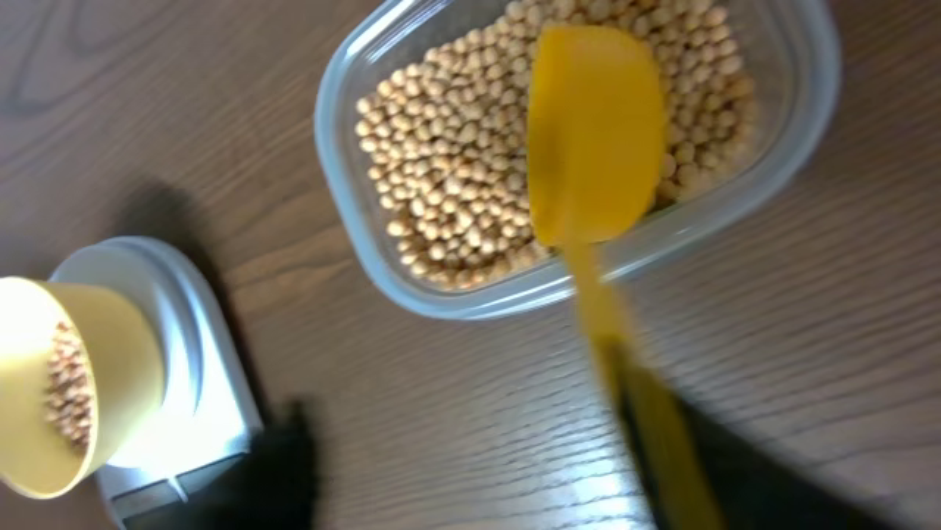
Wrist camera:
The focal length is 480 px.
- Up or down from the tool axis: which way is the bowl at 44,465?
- It's down.
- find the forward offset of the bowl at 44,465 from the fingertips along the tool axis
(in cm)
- Approximately 12.5 cm.
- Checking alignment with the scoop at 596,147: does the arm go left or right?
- For the scoop at 596,147, it's right.
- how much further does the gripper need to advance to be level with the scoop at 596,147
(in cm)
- The scoop at 596,147 is 6.1 cm ahead.
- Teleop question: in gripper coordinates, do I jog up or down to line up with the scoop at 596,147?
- Move up.
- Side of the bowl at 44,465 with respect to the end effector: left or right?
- Should be left.
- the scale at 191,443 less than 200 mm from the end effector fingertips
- No
